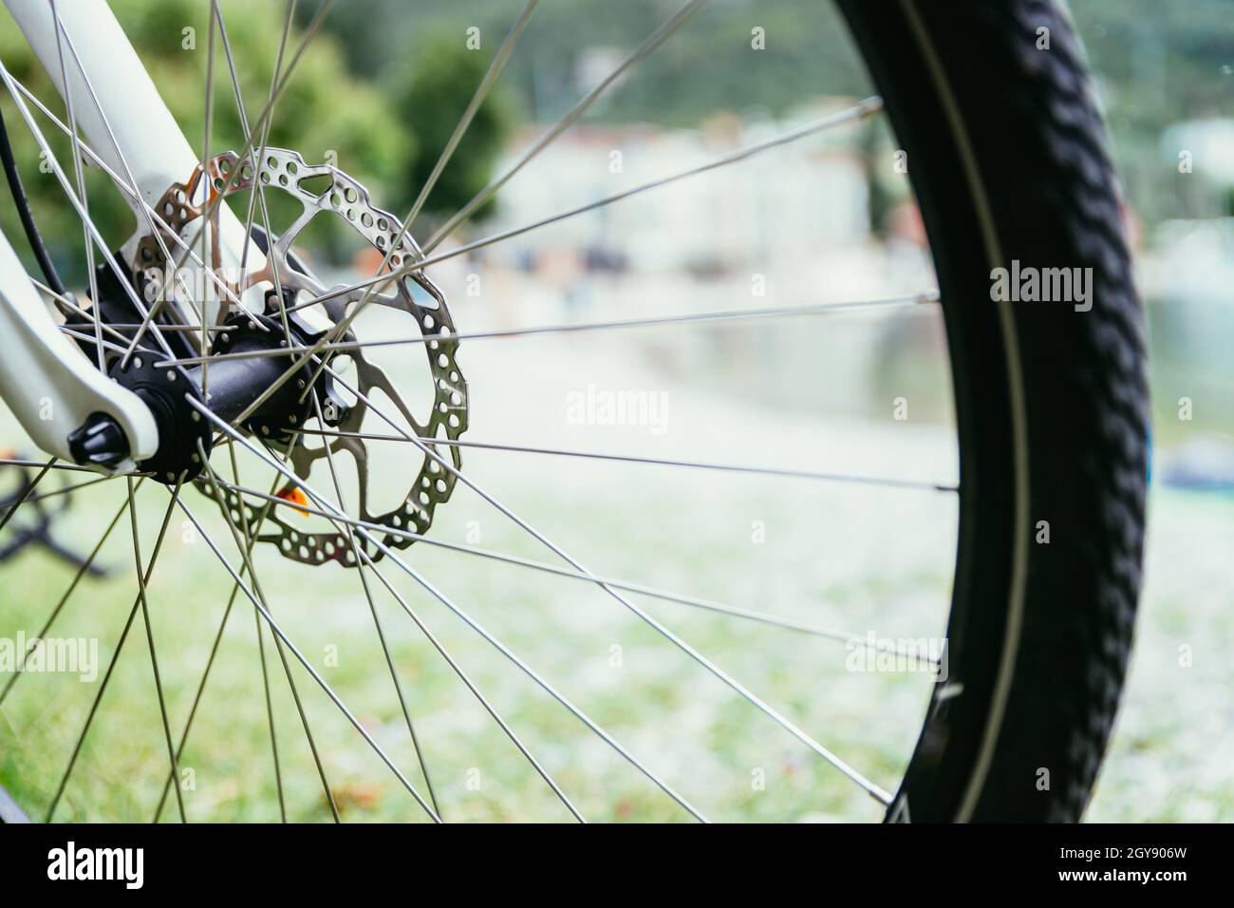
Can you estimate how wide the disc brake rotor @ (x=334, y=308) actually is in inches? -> Around 6.2 in
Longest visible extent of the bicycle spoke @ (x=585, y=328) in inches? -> Around 10.1 in
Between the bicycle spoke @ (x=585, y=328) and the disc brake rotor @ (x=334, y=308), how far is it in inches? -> Around 4.9 in
